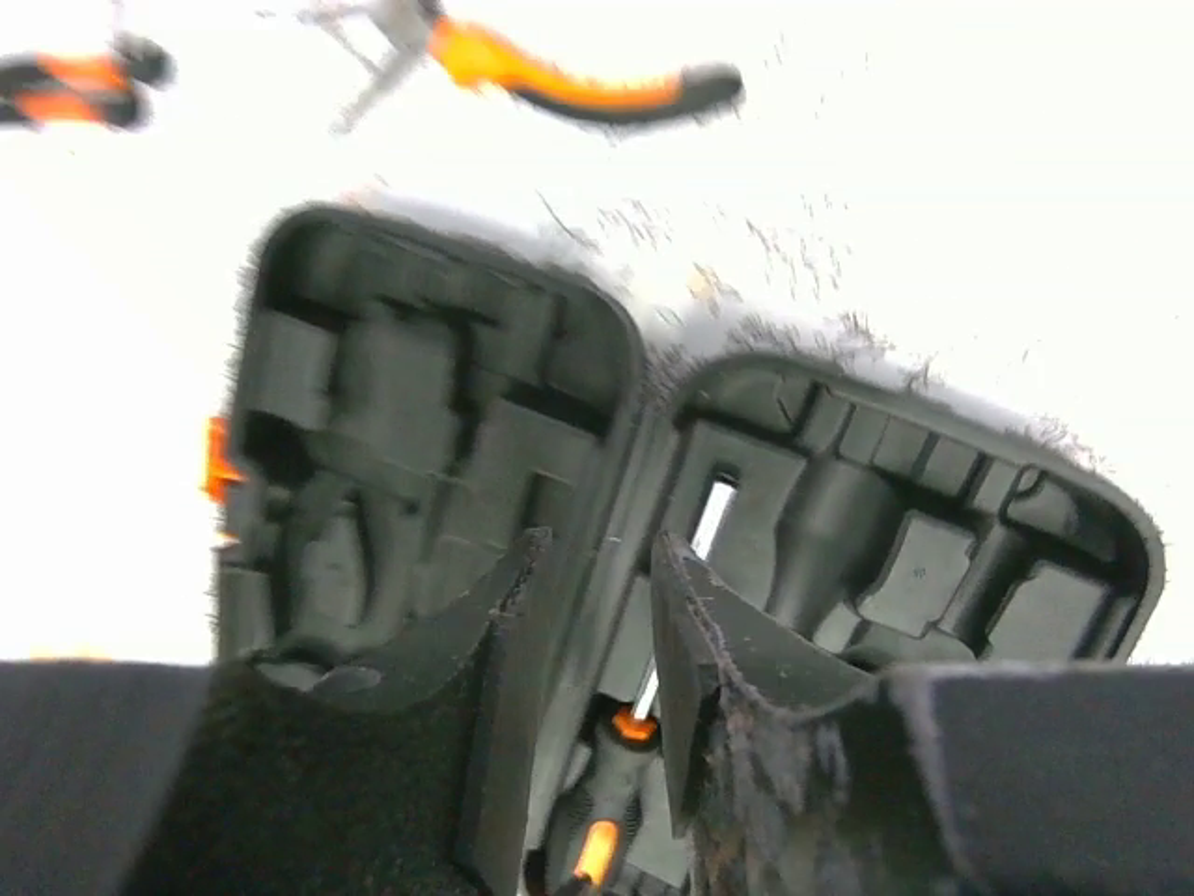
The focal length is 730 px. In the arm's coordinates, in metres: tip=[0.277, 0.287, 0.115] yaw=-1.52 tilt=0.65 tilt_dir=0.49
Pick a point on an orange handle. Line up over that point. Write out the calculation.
Orange handle: pixel (474, 55)
Where the gripper would land: (692, 436)
Gap right in the picture ≈ -0.066 m
Gap up in the picture ≈ 0.113 m
Picture right, in the arm's axes = (cos(yaw), sin(yaw)) = (cos(-1.52), sin(-1.52)) = (0.051, -0.999)
Picture up, in the arm's axes = (-sin(yaw), cos(yaw)) = (0.999, 0.051)
Move = gap right × picture right + gap up × picture up = -0.066 × (0.051, -0.999) + 0.113 × (0.999, 0.051) = (0.110, 0.072) m
New position = tip + move = (0.277, 0.287) + (0.110, 0.072) = (0.387, 0.359) m
Length of the move = √(0.110² + 0.072²) = 0.131 m
Lined up before the move (within 0.02 m)? 0.131 ≥ 0.02, so no
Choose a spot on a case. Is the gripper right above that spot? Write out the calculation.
Case: pixel (441, 400)
Where the gripper would land: (692, 436)
Gap right in the picture ≈ -0.082 m
Gap up in the picture ≈ 0.009 m
Picture right, in the arm's axes = (cos(yaw), sin(yaw)) = (cos(-1.52), sin(-1.52)) = (0.051, -0.999)
Picture up, in the arm's axes = (-sin(yaw), cos(yaw)) = (0.999, 0.051)
Move = gap right × picture right + gap up × picture up = -0.082 × (0.051, -0.999) + 0.009 × (0.999, 0.051) = (0.005, 0.082) m
New position = tip + move = (0.277, 0.287) + (0.005, 0.082) = (0.282, 0.369) m
Length of the move = √(0.005² + 0.082²) = 0.082 m
Lined up (within 0.02 m)? 0.082 ≥ 0.02, so no
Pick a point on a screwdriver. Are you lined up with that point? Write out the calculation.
Screwdriver: pixel (594, 822)
Where the gripper would land: (692, 436)
Gap right in the picture ≈ -0.030 m
Gap up in the picture ≈ -0.149 m
Picture right, in the arm's axes = (cos(yaw), sin(yaw)) = (cos(-1.52), sin(-1.52)) = (0.051, -0.999)
Picture up, in the arm's axes = (-sin(yaw), cos(yaw)) = (0.999, 0.051)
Move = gap right × picture right + gap up × picture up = -0.030 × (0.051, -0.999) + (-0.149) × (0.999, 0.051) = (-0.150, 0.022) m
New position = tip + move = (0.277, 0.287) + (-0.150, 0.022) = (0.127, 0.309) m
Length of the move = √((-0.150)² + 0.022²) = 0.152 m
Lined up (within 0.02 m)? 0.152 ≥ 0.02, so no
